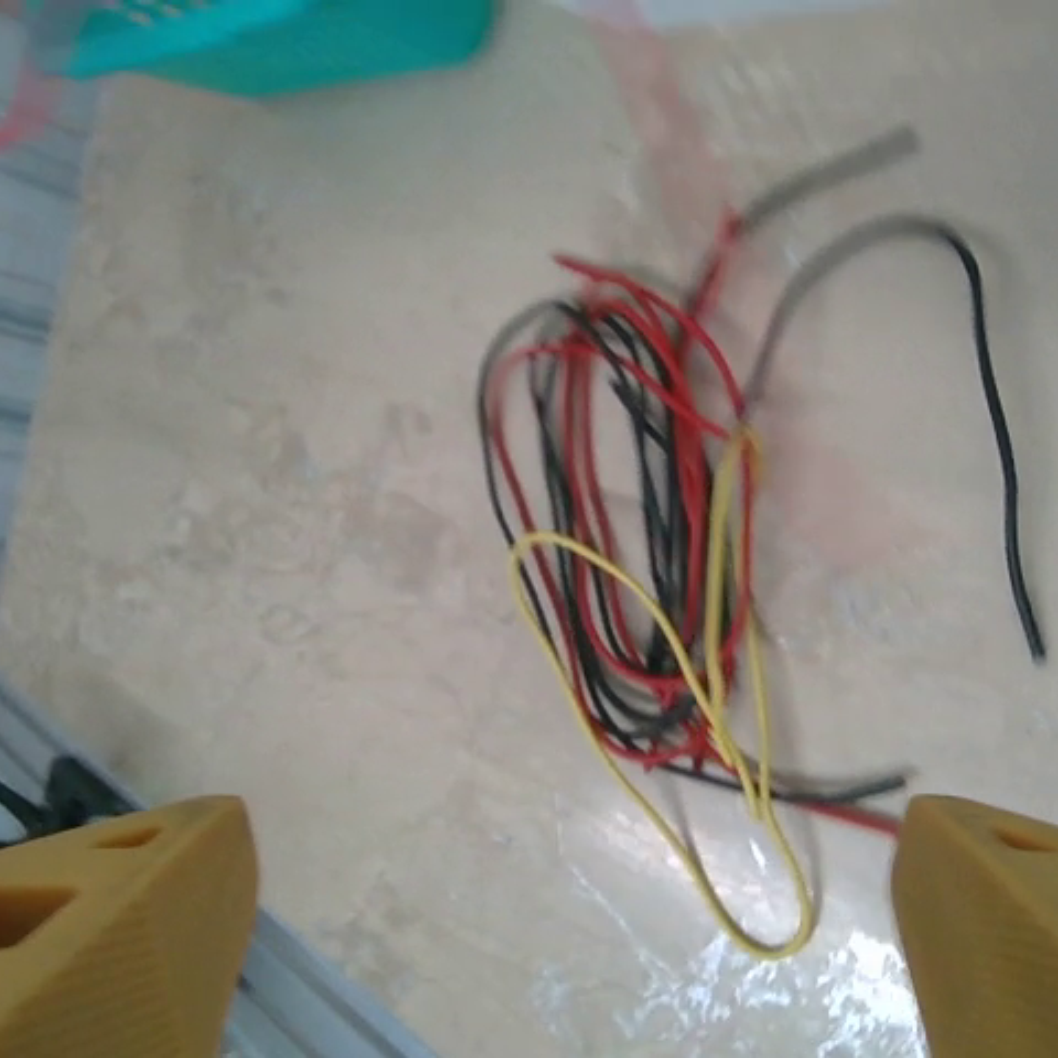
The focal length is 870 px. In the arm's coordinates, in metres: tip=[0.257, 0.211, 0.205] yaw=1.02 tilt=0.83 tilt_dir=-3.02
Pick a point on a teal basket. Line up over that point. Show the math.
Teal basket: pixel (144, 45)
Going straight down, the gripper lands at: (960, 722)
Offset right in the image ≈ -0.279 m
Offset up in the image ≈ 0.271 m
Image right, in the arm's axes = (cos(yaw), sin(yaw)) = (cos(1.02), sin(1.02)) = (0.523, 0.852)
Image up, in the arm's axes = (-sin(yaw), cos(yaw)) = (-0.852, 0.523)
Move = offset right · image right + offset up · image up = -0.279 · (0.523, 0.852) + 0.271 · (-0.852, 0.523) = (-0.377, -0.096) m
New position = tip + move = (0.257, 0.211) + (-0.377, -0.096) = (-0.120, 0.115) m
Distance to move = √((-0.377)² + (-0.096)²) = 0.389 m
Lined up before the move (within 0.02 m)? 0.389 ≥ 0.02, so no
